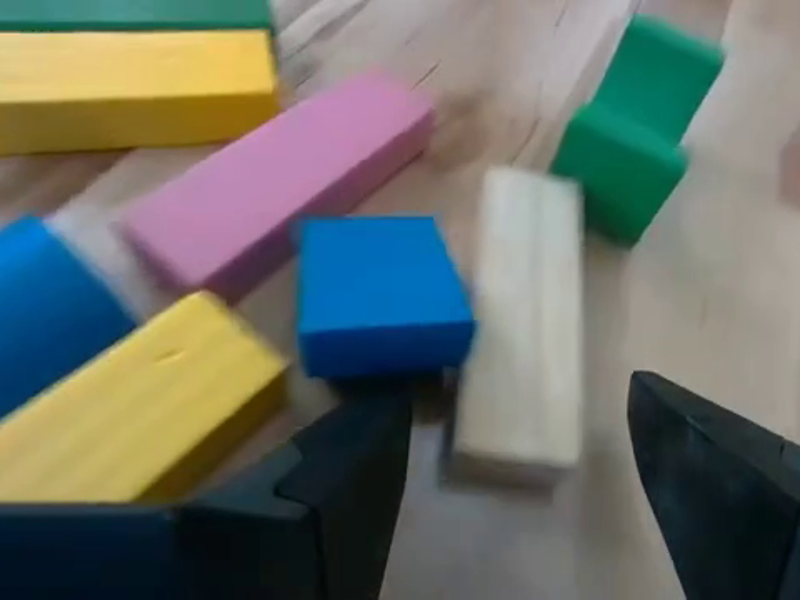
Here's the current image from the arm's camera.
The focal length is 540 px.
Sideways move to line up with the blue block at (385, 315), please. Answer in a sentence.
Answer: Taken left-right from the claw, the blue block at (385, 315) is located 26 mm left.
